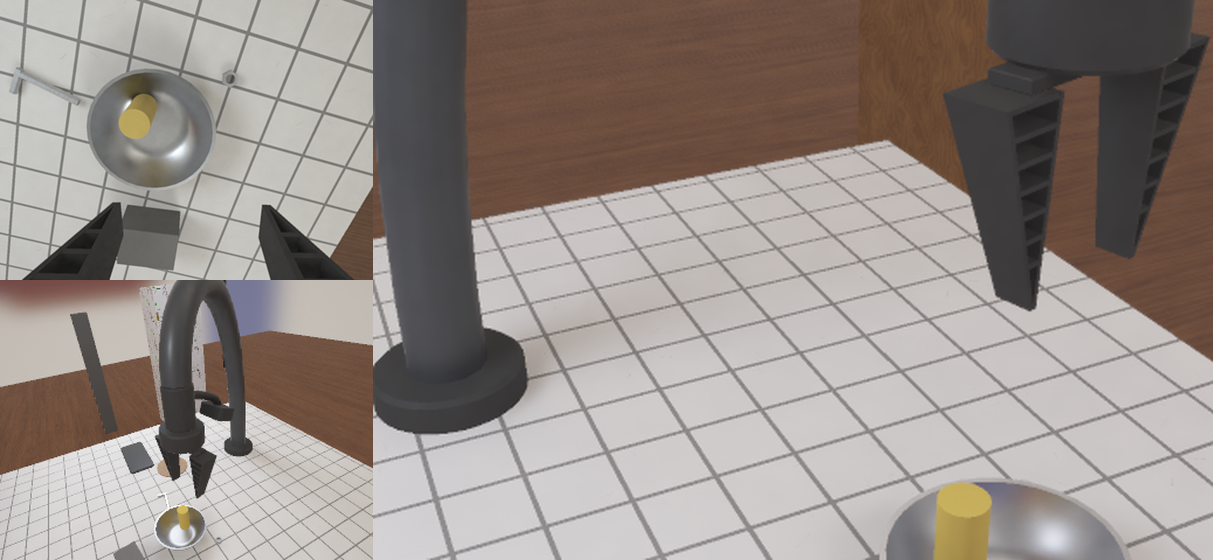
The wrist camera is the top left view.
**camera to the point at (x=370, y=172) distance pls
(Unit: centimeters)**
Around 29.4 centimeters.

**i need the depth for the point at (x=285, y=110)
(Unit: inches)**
I'd say 10.7 inches.

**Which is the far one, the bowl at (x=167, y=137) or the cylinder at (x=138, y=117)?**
The bowl, it's more distant.

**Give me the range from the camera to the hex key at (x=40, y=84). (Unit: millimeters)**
That's 259 millimeters.

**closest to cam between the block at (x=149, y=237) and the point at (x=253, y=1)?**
The nearer one is the point at (x=253, y=1).

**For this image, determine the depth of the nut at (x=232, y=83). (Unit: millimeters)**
Looks like 257 millimeters.

